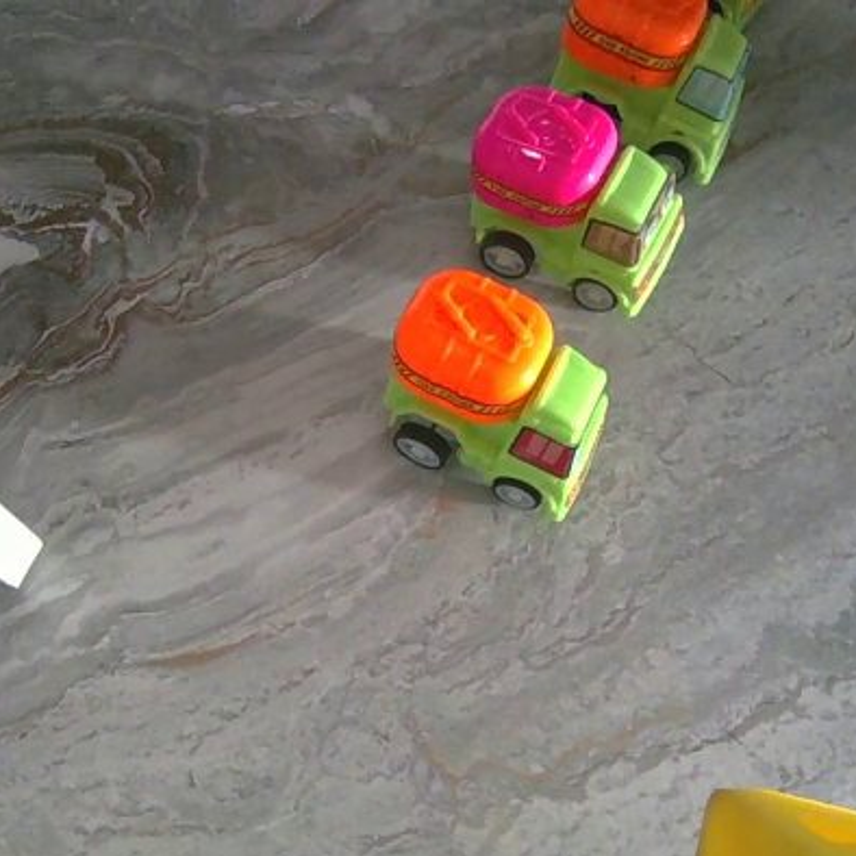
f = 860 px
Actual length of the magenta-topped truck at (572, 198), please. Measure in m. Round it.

0.05

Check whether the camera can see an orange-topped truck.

yes

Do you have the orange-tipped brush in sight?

no

